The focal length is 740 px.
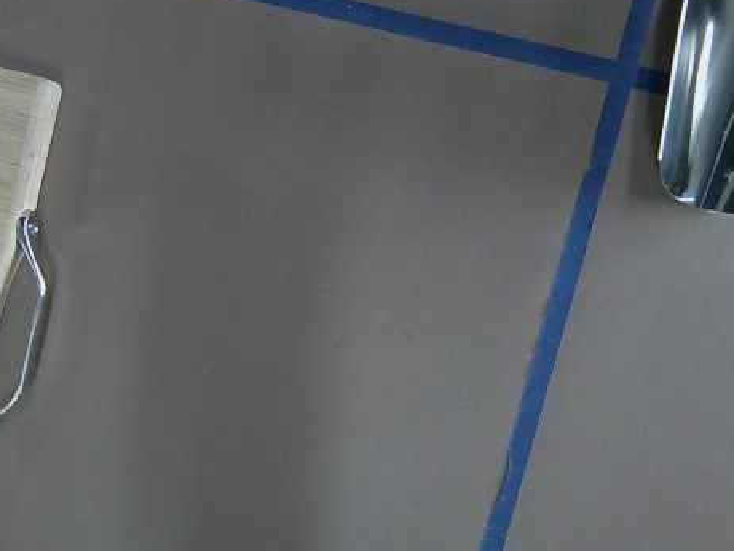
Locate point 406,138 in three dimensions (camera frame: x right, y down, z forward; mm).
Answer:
(18, -64, 340)

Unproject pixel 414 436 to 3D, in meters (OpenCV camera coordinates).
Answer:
(0.022, 0.076, 0.358)

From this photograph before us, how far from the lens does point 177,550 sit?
0.366 metres

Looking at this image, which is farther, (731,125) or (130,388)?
(130,388)

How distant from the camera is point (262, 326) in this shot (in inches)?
13.86

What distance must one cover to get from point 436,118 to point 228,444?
0.184 m

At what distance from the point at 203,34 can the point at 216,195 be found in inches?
2.98

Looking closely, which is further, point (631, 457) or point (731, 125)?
point (631, 457)

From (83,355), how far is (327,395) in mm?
120

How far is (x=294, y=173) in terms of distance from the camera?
0.343 m

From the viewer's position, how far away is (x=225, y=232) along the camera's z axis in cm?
34.7

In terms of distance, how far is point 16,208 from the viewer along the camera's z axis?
33.2 centimetres

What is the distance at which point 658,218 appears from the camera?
344 millimetres

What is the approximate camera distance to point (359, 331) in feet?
1.154

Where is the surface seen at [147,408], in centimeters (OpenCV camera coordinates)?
(-10.7, 6.4, 35.7)

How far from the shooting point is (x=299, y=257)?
348 millimetres

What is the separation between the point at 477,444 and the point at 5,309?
0.235 meters

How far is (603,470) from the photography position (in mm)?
358

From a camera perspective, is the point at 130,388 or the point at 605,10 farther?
the point at 130,388

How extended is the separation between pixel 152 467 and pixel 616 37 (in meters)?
0.297

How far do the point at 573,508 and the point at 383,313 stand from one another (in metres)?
0.128
